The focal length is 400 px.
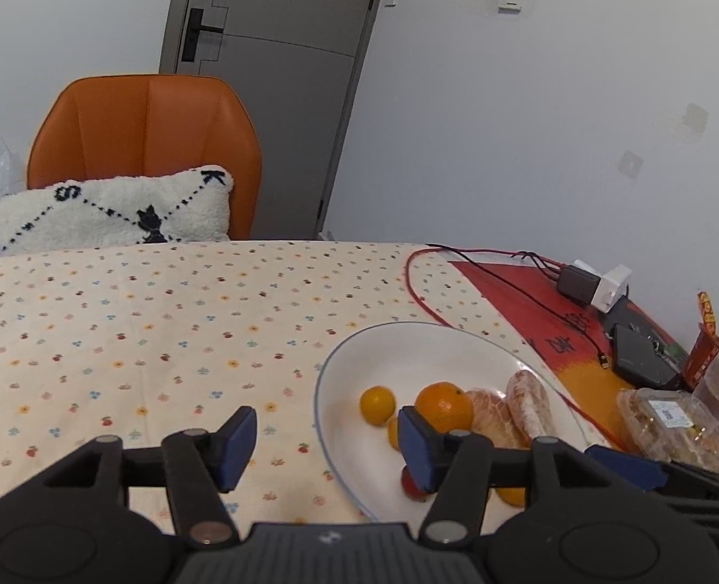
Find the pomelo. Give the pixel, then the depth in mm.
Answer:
[526, 403], 257 mm

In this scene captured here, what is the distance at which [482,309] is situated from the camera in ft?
1.505

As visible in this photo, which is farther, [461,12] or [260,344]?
[461,12]

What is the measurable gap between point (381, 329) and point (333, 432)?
104mm

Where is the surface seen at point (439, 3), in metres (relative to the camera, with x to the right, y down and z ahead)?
(0.313, -1.065, 1.177)

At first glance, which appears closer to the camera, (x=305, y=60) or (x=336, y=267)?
(x=336, y=267)

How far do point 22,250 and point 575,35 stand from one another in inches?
50.25

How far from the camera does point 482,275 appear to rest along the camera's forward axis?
1.795ft

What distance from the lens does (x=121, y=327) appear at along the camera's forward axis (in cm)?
28.3

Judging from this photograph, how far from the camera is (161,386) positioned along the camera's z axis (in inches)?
9.74

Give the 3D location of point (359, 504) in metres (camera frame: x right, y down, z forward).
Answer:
(0.002, 0.102, 0.174)

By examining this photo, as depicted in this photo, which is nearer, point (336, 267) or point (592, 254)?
point (336, 267)

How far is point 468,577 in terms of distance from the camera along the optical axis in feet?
0.151

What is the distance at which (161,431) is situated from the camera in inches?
8.58

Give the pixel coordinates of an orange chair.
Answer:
(145,137)

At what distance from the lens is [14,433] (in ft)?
0.561

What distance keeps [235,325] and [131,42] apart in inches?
61.37

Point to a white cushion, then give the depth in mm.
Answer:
(113, 213), 592 mm

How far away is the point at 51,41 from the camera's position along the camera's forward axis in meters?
0.989

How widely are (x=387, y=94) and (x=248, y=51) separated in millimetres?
613
